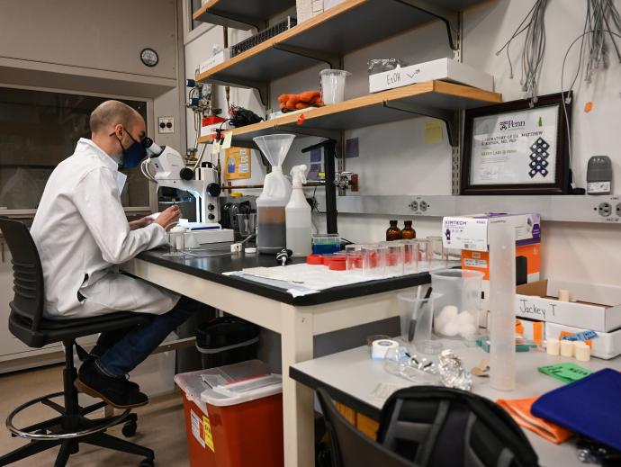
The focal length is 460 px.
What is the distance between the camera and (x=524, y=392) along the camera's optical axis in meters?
0.84

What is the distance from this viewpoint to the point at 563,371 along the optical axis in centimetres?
92

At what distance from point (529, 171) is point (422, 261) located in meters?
0.44

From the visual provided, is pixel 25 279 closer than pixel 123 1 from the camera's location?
Yes

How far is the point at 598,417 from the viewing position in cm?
69

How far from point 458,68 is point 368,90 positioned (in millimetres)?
675

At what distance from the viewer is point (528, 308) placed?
1.17m

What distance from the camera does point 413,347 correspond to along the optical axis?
111 cm

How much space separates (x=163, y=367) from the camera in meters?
2.65

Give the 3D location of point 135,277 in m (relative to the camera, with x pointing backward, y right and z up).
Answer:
(-2.10, -0.79, -0.20)

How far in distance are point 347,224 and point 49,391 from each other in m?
2.09

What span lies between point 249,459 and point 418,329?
0.67 m

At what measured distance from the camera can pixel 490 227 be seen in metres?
0.85

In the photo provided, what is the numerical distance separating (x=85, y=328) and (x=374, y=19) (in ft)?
5.13

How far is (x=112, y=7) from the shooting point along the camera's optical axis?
321cm

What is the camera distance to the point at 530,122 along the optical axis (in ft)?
4.77

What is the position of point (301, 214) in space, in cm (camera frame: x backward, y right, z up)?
(-165, -3, 7)

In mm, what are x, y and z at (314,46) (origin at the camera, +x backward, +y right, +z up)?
(-2074, 18, 837)

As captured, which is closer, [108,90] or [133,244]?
[133,244]

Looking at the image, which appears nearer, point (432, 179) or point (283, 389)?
point (283, 389)

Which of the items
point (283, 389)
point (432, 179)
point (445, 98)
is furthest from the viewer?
point (432, 179)

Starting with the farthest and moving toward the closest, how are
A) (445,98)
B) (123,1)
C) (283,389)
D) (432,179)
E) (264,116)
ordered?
1. (123,1)
2. (264,116)
3. (432,179)
4. (445,98)
5. (283,389)

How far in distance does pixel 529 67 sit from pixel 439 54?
37 cm
